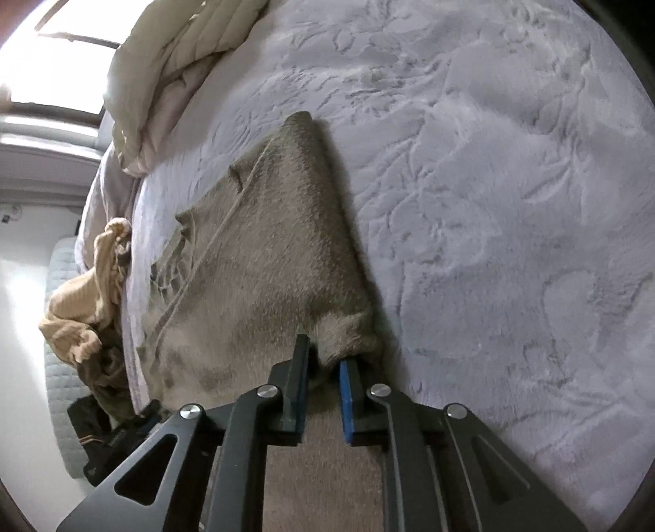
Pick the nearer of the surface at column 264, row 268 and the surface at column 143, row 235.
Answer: the surface at column 264, row 268
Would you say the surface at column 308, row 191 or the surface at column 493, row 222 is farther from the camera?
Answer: the surface at column 308, row 191
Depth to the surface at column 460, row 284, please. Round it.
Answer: 8 cm
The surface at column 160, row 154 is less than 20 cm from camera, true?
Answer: no
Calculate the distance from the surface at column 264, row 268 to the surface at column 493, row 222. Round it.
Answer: 12 cm
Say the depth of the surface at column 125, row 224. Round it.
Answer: 55 cm
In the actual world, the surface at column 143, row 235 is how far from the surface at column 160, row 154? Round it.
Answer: 17 cm
